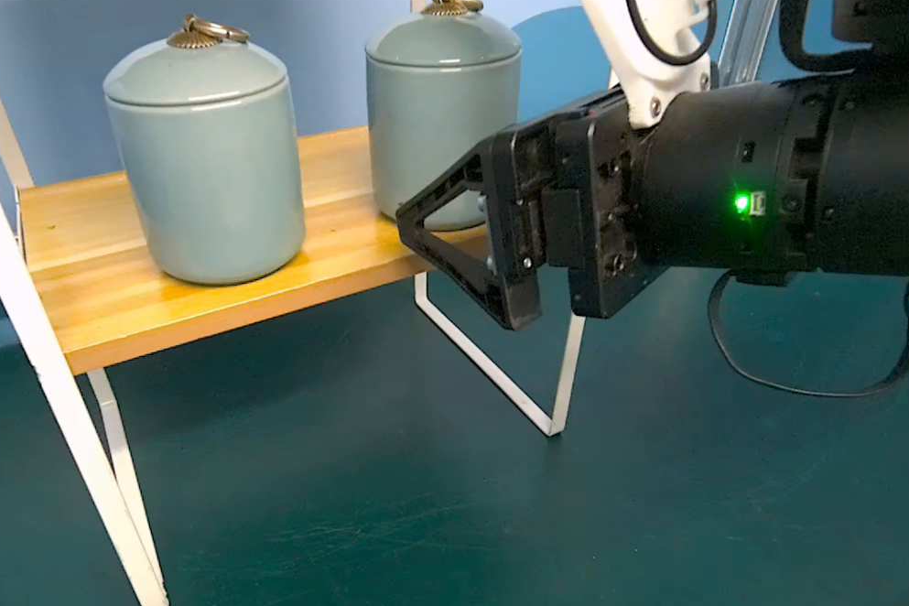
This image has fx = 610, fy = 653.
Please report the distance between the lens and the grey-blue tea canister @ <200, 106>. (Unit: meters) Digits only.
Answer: 0.230
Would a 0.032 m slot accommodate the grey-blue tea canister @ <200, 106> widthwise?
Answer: No
